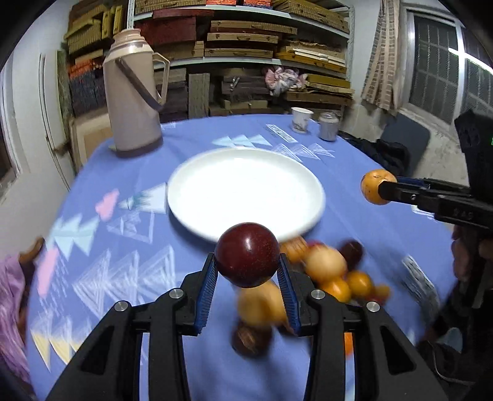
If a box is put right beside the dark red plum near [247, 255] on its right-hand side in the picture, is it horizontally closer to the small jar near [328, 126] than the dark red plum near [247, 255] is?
yes
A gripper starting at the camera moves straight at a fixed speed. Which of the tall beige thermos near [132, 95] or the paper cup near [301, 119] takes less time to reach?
the tall beige thermos
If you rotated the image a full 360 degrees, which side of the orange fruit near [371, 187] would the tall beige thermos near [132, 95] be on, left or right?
left
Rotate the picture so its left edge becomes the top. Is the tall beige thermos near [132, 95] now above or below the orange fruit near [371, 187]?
above
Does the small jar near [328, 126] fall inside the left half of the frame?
no
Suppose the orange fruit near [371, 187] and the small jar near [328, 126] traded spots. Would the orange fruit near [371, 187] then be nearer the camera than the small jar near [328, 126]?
no
